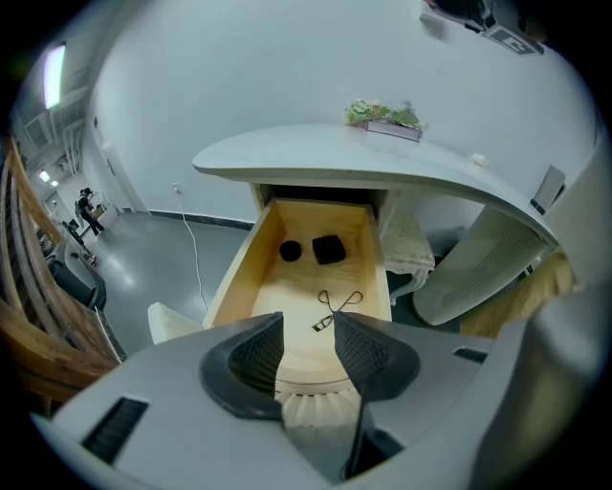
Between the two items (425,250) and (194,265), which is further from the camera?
(194,265)

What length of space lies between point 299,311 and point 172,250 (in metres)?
1.491

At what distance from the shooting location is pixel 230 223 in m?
1.172

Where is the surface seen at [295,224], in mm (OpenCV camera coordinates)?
(-28, -49, 355)

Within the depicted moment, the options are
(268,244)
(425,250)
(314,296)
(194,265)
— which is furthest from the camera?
(194,265)

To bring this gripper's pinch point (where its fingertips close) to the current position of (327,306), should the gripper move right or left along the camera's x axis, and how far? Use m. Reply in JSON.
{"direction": "right", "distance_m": 0.032}

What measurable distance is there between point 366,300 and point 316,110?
2.317ft

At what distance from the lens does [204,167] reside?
13.2 cm

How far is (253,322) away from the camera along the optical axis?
76mm

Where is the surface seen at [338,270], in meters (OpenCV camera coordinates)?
(0.069, 0.057, 0.303)

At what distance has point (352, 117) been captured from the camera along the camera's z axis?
0.392 meters

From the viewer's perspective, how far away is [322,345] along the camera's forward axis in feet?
0.690

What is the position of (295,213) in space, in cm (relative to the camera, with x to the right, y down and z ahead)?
(-2.6, -7.1, 33.4)

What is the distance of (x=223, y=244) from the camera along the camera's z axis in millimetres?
1090

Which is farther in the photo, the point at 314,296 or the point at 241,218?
the point at 241,218

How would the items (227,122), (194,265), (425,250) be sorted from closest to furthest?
(425,250)
(227,122)
(194,265)

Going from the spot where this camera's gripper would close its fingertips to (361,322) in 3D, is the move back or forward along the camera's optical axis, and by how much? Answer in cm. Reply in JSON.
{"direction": "back", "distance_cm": 3.5}

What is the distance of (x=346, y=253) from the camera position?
1.076ft

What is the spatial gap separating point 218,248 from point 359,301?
1152mm

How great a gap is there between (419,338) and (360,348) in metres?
0.032

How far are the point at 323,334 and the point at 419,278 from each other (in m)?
0.515

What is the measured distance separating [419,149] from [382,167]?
8.83 inches

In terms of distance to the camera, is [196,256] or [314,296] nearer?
[314,296]

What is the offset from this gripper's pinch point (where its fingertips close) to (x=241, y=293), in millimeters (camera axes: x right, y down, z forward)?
(-111, 25, 101)

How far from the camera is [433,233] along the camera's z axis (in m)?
0.732

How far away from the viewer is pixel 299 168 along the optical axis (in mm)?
105

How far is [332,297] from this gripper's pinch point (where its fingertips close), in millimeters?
168
